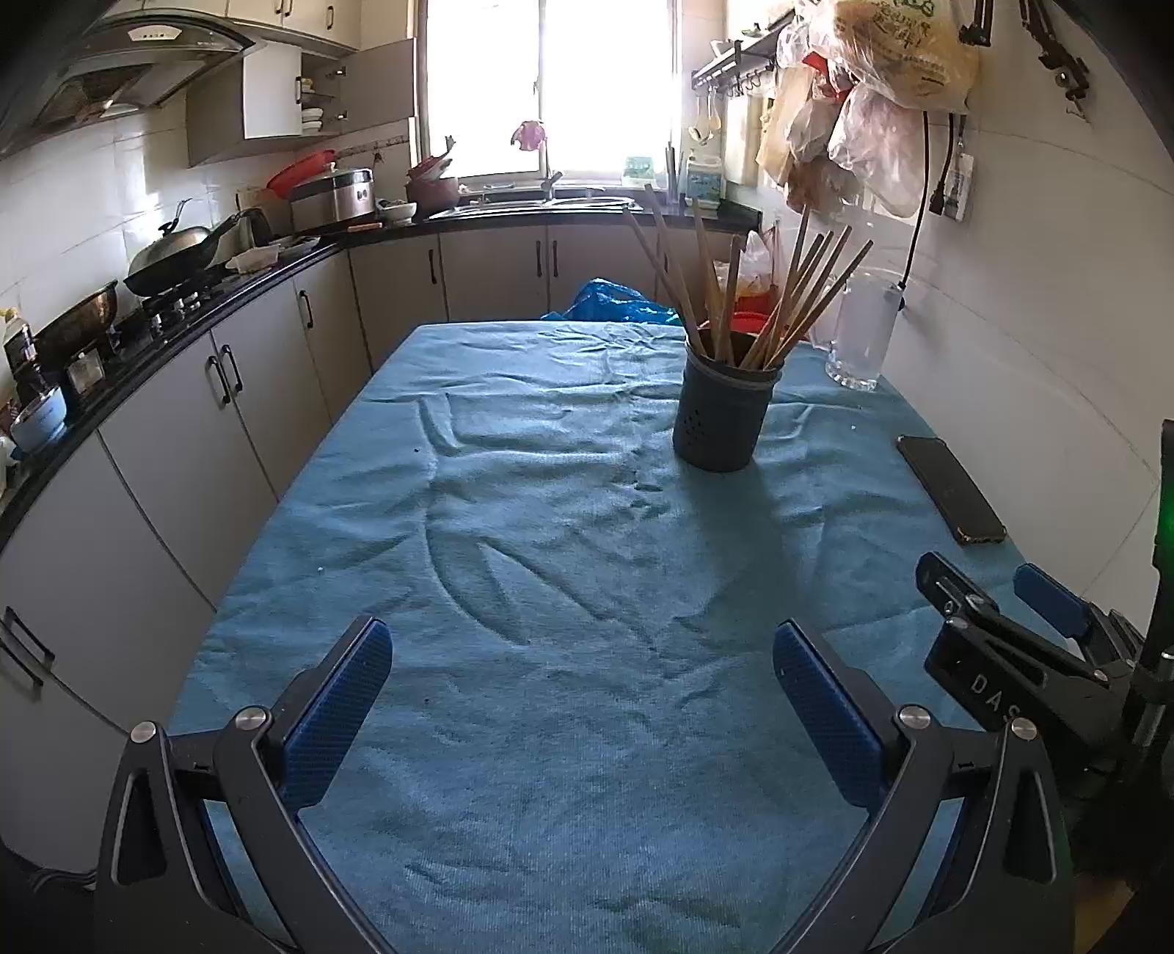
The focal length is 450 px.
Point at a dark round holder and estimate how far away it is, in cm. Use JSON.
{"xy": [723, 402], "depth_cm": 33.4}
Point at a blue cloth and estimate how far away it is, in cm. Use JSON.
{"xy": [580, 759], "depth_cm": 20.0}
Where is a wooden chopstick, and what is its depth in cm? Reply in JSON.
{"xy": [670, 286], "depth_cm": 31.1}
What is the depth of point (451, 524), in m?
0.325
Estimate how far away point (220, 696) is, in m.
0.196
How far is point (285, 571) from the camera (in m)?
0.277
